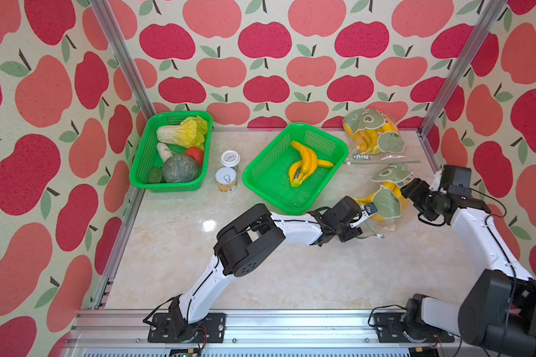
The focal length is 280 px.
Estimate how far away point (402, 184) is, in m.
0.92
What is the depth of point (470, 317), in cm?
44.7
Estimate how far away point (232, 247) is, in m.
0.55
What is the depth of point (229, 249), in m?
0.55
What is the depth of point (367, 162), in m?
1.05
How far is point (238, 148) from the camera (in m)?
1.18
